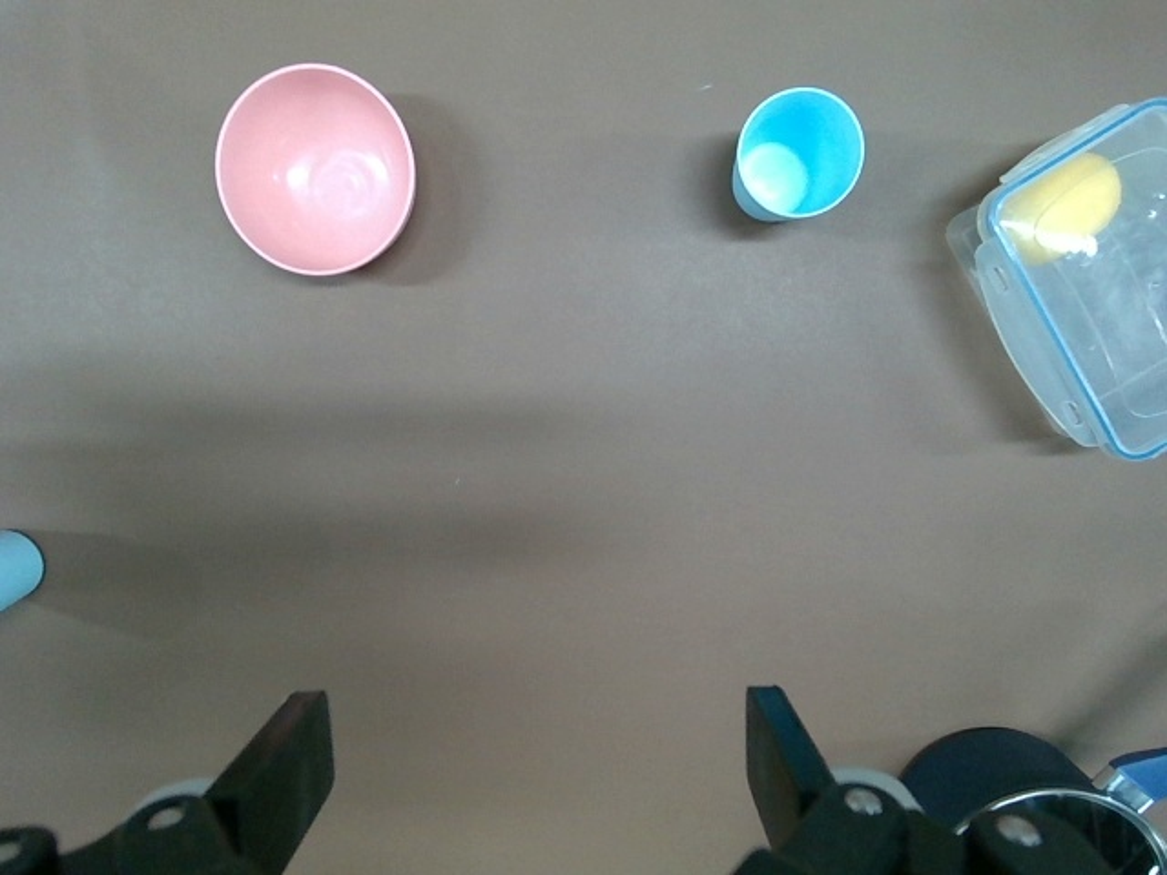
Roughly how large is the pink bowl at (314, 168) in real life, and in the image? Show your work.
True size ≈ 13.3 cm
Edge pixels: (315, 64), (315, 274)
Size in pixels = 274 - 64 = 210 px
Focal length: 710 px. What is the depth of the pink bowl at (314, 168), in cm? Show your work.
Depth = focal length * true size / size in pixels = 710 * 13.3 / 210 = 45.0 cm
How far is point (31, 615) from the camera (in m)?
0.573
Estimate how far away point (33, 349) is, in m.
0.540
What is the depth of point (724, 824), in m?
0.583
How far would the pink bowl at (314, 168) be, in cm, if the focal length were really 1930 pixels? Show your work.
Depth = focal length * true size / size in pixels = 1930 * 13.3 / 210 = 122.2 cm
